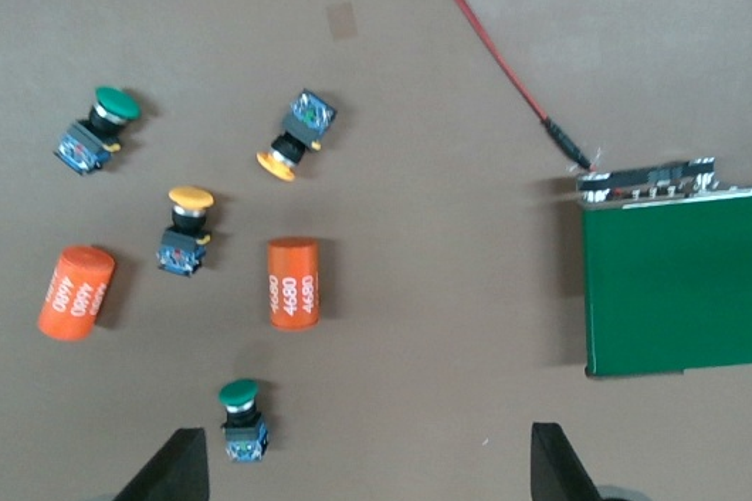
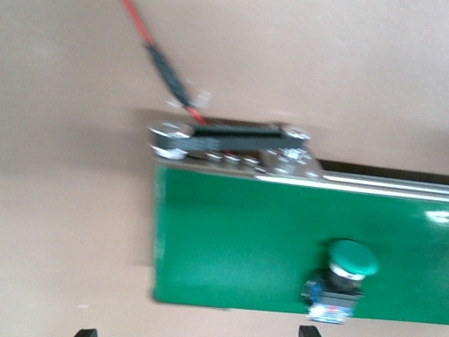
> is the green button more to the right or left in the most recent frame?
right
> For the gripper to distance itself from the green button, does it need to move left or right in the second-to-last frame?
right
